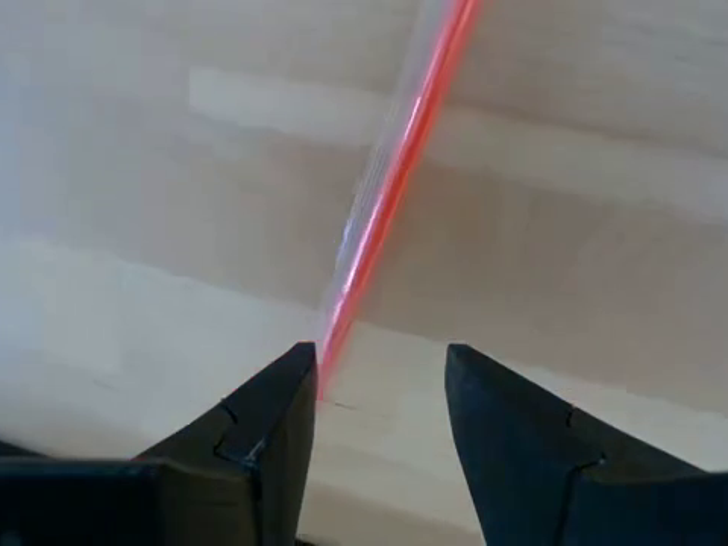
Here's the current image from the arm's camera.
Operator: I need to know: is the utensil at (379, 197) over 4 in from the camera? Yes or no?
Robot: Yes.
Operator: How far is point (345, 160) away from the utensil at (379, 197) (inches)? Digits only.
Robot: 0.5
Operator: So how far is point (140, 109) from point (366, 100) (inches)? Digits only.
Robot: 2.5
